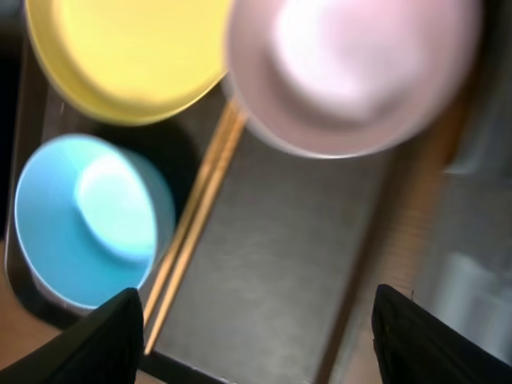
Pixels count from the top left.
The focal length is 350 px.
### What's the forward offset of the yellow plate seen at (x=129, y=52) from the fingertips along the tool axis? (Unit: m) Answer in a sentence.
To be level with the yellow plate seen at (x=129, y=52), the gripper must still advance 0.201 metres.

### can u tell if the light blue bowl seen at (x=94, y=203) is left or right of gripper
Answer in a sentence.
The light blue bowl seen at (x=94, y=203) is positioned to the gripper's left.

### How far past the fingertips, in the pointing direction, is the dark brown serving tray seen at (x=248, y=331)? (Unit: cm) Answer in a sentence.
To be level with the dark brown serving tray seen at (x=248, y=331), the gripper must still advance 11.9 centimetres.

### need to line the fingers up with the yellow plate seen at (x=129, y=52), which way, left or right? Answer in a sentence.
With the gripper as reference, the yellow plate seen at (x=129, y=52) sits to the left.

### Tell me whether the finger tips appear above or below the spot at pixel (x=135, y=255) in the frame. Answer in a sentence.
In the frame, the finger tips are below the spot at pixel (x=135, y=255).

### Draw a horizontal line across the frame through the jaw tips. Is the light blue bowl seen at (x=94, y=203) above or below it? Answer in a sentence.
In the frame, the light blue bowl seen at (x=94, y=203) is above the jaw tips.

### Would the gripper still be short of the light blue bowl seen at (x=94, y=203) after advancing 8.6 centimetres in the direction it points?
yes

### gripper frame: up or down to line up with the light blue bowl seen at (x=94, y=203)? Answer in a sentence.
In gripper coordinates, the vertical direction toward the light blue bowl seen at (x=94, y=203) is down.

